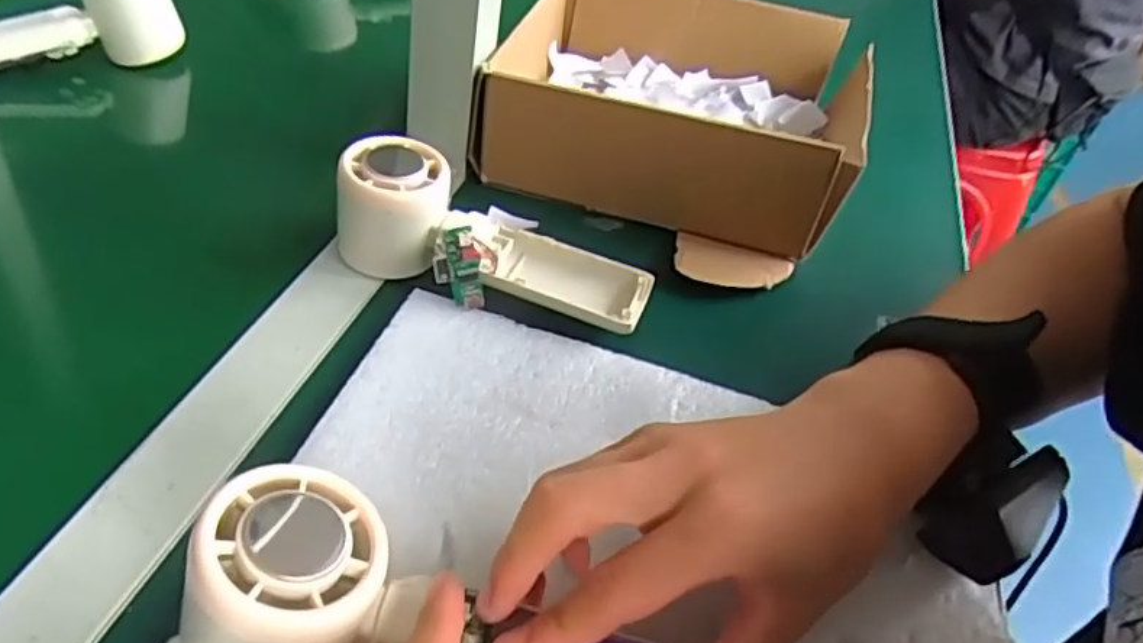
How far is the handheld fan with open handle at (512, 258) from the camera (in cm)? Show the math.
Opposite edges: (336, 204), (652, 276)
Physical size ~ 16.1 cm
Size in the image = sqrt((652 - 336)**2 + (276 - 204)**2) = 324 px
Focal length ~ 820 px
Depth = focal length * physical size / size in the image = 820 * 16.1 / 324 = 40.7 cm
